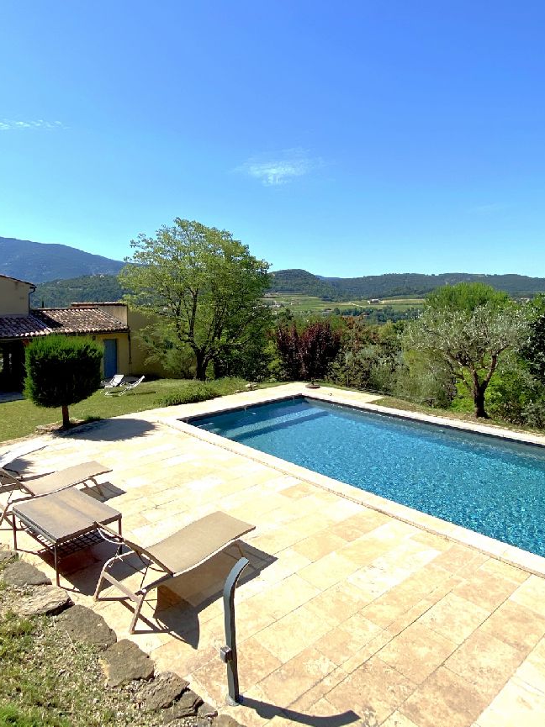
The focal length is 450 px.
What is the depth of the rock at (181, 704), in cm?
309.8
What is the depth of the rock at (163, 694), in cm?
318.8
